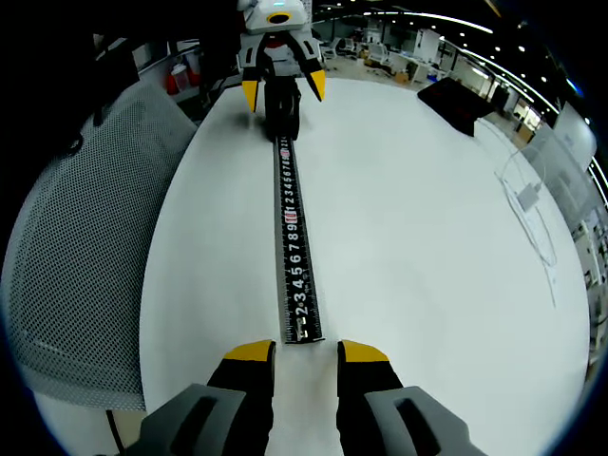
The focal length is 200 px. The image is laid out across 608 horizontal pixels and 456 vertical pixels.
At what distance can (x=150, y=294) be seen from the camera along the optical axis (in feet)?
0.47

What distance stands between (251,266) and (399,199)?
170 millimetres

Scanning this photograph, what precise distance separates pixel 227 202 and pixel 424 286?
210 millimetres

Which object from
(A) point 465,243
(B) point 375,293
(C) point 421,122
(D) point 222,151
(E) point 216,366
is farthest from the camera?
(C) point 421,122

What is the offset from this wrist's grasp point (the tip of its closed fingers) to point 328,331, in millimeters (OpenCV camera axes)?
(12, 6, 15)

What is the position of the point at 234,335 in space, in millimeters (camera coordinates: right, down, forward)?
(-56, 73, 136)

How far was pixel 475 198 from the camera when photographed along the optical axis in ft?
0.72

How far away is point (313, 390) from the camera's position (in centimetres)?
11.7

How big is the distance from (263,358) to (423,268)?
158mm

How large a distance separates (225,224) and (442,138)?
41.1cm

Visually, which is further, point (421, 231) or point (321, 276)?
point (421, 231)

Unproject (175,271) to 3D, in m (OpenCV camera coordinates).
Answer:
(-0.122, 0.028, 0.158)

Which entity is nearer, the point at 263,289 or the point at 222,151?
the point at 263,289

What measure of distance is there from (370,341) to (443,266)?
106 mm

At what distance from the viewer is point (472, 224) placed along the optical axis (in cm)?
19.4

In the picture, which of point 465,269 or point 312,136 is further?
point 312,136

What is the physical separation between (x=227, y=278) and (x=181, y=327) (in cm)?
6.1

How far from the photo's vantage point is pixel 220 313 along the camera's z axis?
0.472 ft

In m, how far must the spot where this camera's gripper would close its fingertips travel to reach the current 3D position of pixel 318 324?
0.009

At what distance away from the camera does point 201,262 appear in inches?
6.45

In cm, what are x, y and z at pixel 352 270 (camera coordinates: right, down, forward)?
(3.9, 2.5, 16.5)

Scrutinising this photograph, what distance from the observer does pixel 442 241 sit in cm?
18.1

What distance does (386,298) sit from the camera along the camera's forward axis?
153mm

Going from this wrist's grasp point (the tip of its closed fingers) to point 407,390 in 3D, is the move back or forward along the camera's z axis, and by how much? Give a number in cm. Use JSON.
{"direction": "back", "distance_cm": 7.4}

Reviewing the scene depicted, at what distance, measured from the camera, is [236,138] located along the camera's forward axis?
0.26 meters

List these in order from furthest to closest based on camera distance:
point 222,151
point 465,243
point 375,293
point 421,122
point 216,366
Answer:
point 421,122, point 222,151, point 465,243, point 375,293, point 216,366

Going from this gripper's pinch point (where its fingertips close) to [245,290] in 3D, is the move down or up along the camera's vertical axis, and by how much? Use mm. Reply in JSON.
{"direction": "up", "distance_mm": 22}
